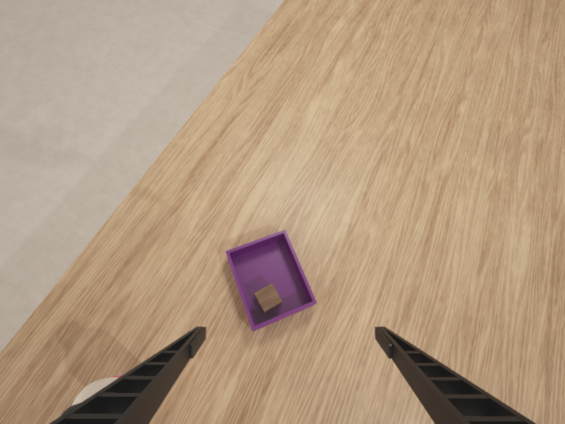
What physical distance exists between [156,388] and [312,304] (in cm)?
35.4

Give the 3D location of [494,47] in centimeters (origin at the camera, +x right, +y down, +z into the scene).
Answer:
(53.2, -41.2, 73.9)

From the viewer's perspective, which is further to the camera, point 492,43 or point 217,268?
point 492,43

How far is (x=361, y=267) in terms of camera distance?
19.34 inches

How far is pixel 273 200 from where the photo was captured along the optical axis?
0.530 metres

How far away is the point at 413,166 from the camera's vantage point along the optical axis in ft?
1.900

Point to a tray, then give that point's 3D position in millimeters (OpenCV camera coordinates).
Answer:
(267, 269), at (-25, 93, 477)

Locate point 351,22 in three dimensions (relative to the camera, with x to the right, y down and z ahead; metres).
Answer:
(0.175, -0.477, 0.744)

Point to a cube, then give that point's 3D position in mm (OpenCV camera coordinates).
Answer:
(267, 298), at (-21, 125, 430)

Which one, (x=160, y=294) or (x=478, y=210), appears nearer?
(x=160, y=294)

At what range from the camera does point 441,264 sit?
0.501m

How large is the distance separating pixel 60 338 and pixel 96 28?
7.541 feet

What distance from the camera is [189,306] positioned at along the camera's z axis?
45.0cm

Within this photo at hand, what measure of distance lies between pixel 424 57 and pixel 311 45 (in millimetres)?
273

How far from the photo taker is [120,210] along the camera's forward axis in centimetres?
50.6

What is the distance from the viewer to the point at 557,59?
28.92 inches

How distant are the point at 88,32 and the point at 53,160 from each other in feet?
3.304

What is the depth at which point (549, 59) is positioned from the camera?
733mm

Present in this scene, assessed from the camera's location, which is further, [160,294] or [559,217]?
[559,217]
